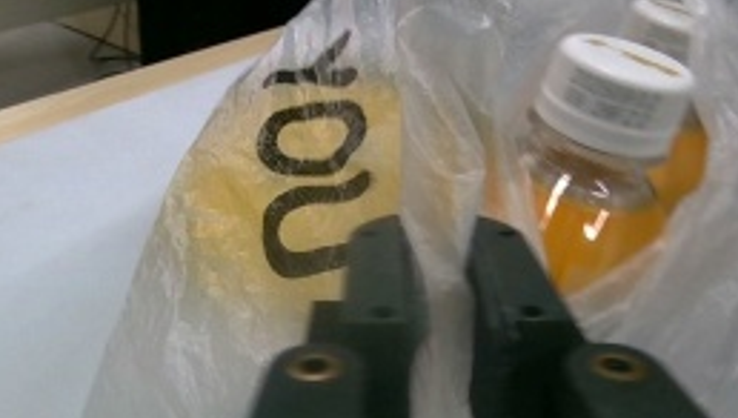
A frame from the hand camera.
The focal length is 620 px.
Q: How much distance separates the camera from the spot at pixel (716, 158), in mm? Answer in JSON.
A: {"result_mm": 142}
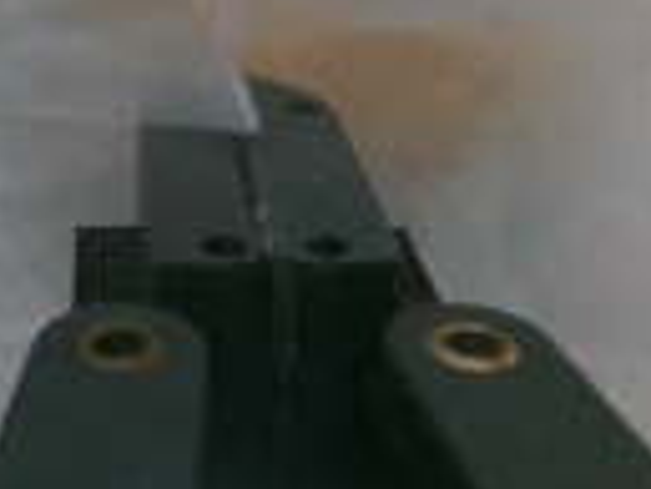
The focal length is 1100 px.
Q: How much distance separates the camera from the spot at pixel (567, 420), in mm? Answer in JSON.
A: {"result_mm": 67}
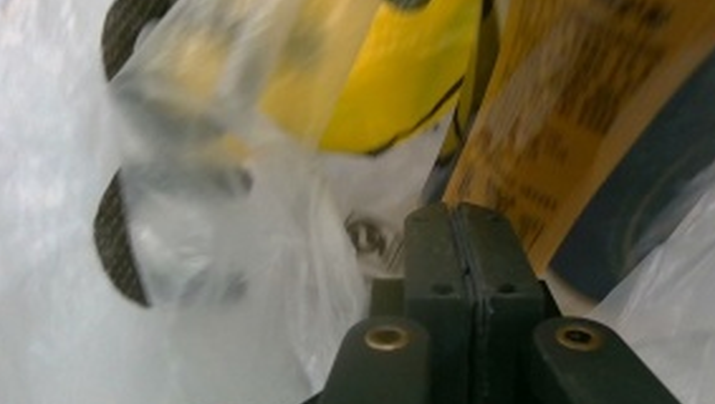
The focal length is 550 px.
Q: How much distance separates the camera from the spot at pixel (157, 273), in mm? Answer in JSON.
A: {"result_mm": 176}
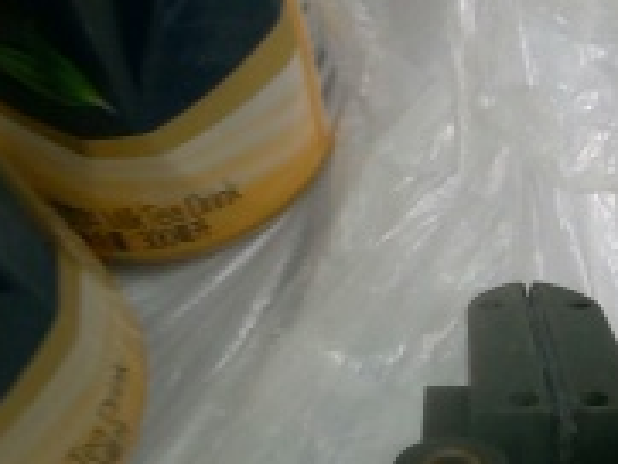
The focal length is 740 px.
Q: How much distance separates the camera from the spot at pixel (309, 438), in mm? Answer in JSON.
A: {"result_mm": 117}
